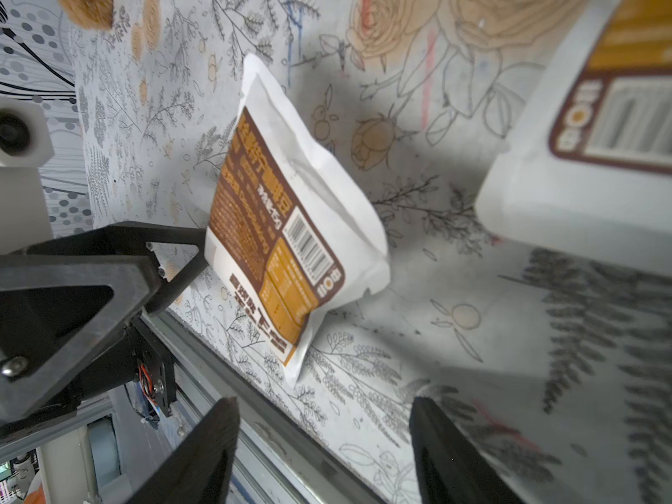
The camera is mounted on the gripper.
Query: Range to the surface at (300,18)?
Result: about 12.1 cm
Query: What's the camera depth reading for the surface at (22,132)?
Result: about 14.4 cm
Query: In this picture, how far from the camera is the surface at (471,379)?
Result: about 9.5 cm
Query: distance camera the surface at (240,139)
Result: about 10.9 cm
